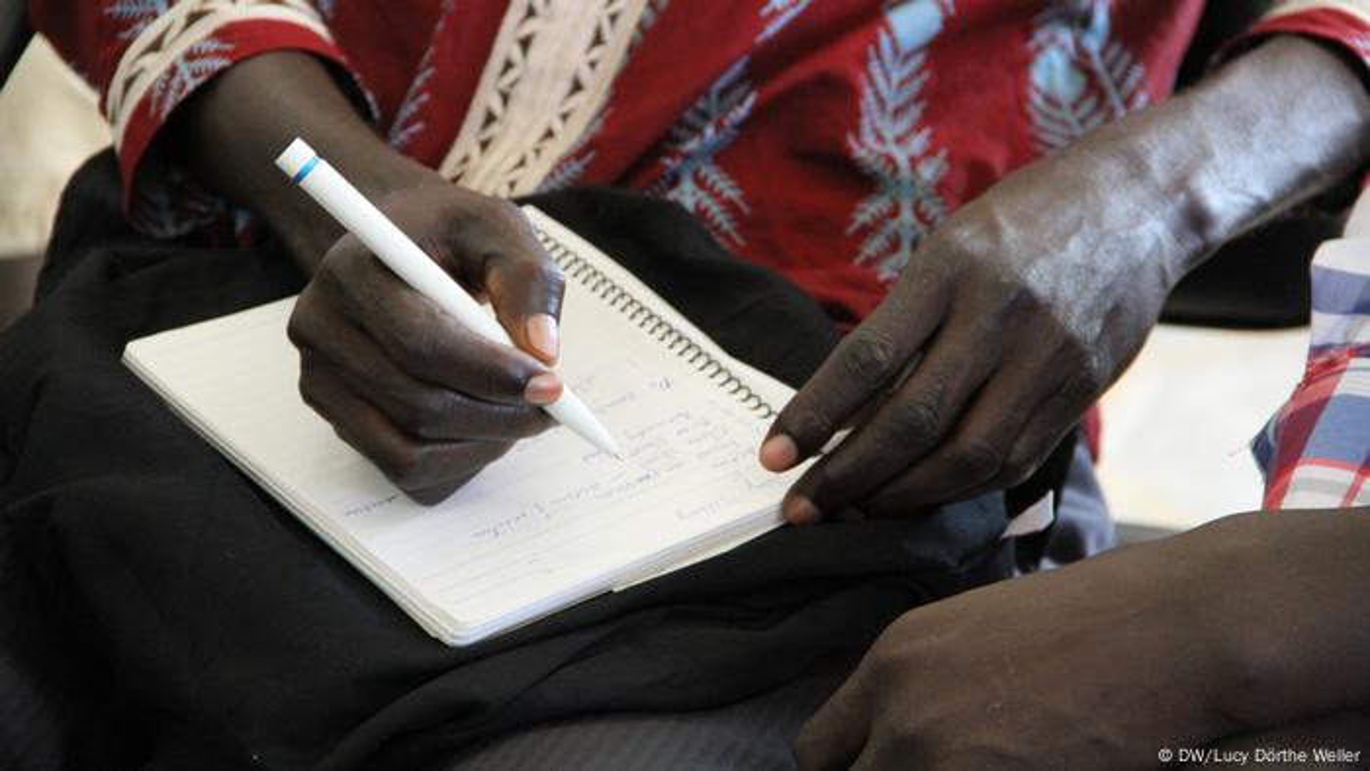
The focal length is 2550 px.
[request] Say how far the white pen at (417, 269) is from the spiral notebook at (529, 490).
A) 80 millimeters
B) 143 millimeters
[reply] A)
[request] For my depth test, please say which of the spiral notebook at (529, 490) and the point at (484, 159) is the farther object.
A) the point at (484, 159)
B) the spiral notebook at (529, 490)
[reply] A)
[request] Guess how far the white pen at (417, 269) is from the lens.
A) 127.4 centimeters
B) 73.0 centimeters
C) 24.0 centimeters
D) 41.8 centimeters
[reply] B)
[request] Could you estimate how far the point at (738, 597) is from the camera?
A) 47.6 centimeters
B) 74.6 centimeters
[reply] B)
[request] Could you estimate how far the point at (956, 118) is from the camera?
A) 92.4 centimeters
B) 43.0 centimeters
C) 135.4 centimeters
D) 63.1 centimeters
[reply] A)
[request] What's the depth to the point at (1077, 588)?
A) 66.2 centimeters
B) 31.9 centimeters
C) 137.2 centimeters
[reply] A)
